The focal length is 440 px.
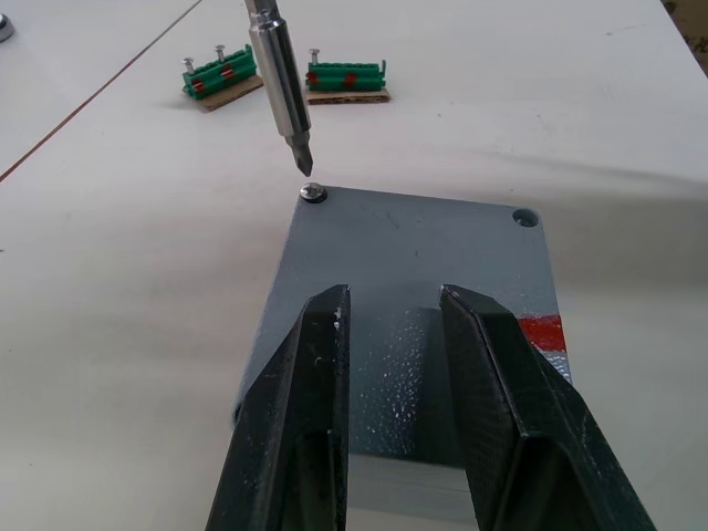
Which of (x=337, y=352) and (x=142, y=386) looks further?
(x=142, y=386)

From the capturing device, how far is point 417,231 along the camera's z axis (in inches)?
4.74

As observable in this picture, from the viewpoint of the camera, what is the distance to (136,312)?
0.172 m

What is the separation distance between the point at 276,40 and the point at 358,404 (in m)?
0.078

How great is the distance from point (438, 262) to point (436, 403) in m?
0.039

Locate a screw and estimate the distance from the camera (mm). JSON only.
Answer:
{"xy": [313, 193], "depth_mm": 126}

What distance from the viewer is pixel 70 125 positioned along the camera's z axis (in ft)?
0.832

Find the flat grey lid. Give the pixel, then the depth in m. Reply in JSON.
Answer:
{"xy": [422, 253], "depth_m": 0.116}

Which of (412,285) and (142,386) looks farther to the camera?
(142,386)

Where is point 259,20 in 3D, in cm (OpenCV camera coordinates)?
(-2.0, -5.1, 9.0)

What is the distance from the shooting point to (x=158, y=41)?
0.323 m

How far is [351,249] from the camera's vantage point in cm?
11.6

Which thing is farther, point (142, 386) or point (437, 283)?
point (142, 386)

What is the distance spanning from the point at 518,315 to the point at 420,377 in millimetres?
30

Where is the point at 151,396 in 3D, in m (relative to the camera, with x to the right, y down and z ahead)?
(-0.071, 0.046, 0.150)

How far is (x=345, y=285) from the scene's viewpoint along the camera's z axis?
0.324 feet

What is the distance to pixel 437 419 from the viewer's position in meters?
0.087

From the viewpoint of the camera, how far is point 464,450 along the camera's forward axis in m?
0.080

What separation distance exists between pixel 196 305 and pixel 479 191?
0.473 ft
